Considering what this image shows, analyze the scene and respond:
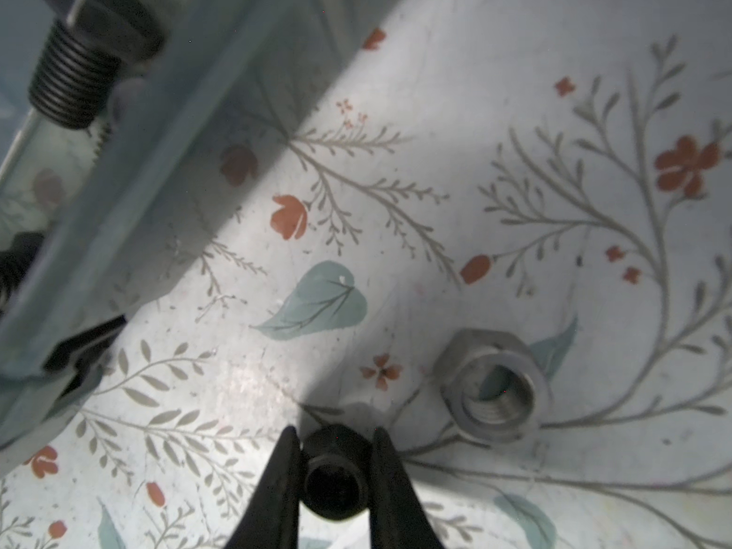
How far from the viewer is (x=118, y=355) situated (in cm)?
9.8

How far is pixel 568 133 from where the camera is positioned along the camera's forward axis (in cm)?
8.0

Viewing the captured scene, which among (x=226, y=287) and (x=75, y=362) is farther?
(x=226, y=287)

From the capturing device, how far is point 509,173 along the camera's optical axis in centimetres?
8.3

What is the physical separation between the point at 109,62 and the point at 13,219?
63 millimetres

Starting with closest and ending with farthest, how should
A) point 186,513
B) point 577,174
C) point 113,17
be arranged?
point 113,17
point 577,174
point 186,513

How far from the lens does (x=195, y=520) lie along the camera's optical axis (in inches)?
4.27

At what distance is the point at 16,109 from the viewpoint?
3.08 inches

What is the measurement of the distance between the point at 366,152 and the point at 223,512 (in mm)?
121

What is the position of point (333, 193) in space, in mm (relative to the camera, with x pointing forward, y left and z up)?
(85, 10, 21)

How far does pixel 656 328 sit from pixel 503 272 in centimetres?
4.0

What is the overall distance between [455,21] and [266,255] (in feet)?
0.24

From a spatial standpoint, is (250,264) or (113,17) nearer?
(113,17)

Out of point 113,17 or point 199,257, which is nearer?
point 113,17

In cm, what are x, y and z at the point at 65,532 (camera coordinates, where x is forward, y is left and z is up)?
(11.4, 11.7, -9.4)

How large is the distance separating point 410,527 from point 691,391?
81 mm

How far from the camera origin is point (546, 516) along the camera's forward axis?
100 millimetres

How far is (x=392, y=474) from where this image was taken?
0.08 m

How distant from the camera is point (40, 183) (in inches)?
3.44

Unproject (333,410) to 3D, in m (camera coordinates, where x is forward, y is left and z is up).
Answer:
(0.098, 0.011, -0.039)

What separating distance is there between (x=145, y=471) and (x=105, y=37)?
124 millimetres

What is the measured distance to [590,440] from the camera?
95 mm

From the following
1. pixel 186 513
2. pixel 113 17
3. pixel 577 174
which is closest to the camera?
pixel 113 17
